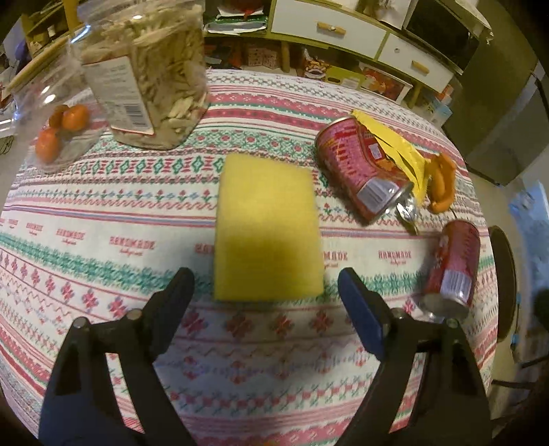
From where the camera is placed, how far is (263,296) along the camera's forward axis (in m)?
0.102

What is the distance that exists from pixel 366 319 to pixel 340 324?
0.056 meters

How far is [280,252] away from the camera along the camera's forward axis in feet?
0.347

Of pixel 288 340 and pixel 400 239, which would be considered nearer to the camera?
pixel 288 340

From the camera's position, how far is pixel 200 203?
0.140m

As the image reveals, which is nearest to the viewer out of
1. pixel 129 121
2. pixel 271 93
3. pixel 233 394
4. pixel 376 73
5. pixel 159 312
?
pixel 159 312

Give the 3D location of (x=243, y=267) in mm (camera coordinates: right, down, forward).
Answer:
(-11, 24, 101)

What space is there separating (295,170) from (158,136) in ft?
0.359

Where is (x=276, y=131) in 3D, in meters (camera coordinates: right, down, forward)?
(0.010, -0.076, 0.179)

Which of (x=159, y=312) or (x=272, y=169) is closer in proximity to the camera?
(x=159, y=312)

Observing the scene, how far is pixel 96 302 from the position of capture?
0.102 metres

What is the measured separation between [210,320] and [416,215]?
7.07 inches

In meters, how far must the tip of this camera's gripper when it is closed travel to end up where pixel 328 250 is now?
0.048

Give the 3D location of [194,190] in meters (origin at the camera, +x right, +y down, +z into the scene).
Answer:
(-0.051, -0.018, 0.143)

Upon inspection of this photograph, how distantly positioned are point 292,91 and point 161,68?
0.152 metres

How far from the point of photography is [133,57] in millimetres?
79

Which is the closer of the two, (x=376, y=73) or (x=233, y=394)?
(x=233, y=394)

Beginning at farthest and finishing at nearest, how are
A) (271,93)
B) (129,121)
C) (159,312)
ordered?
1. (271,93)
2. (129,121)
3. (159,312)

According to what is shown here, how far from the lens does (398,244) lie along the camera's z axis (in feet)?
0.502

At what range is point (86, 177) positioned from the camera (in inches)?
5.43

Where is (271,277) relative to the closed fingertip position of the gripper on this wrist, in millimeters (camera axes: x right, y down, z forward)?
(3, -5, -28)

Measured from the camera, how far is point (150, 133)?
5.46 inches

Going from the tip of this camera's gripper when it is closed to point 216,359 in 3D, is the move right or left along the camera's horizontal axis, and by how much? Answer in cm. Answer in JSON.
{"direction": "left", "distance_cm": 2.9}

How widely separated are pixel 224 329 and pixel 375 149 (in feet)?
0.579

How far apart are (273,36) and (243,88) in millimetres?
664

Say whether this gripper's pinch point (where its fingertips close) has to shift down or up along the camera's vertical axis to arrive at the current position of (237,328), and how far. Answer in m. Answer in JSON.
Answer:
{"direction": "down", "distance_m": 0.031}

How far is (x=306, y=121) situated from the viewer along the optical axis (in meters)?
0.193
